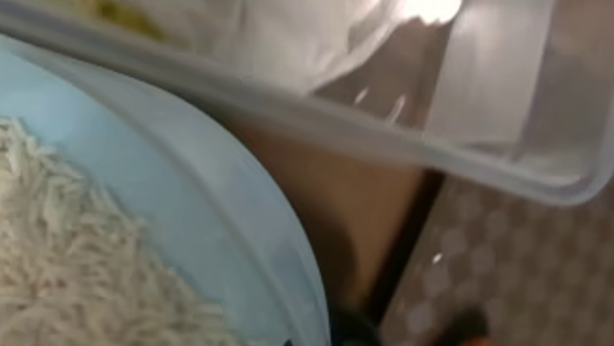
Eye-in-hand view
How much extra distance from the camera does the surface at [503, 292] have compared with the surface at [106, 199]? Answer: by 15.2 centimetres
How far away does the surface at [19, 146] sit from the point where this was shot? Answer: It's 12.6 centimetres away.
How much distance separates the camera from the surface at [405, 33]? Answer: Somewhere near 25.9 centimetres.
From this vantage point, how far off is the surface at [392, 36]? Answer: 25.7 centimetres or so.
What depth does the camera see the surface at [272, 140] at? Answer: Approximately 23.8 centimetres.
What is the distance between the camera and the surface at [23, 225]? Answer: 12.9 centimetres from the camera.
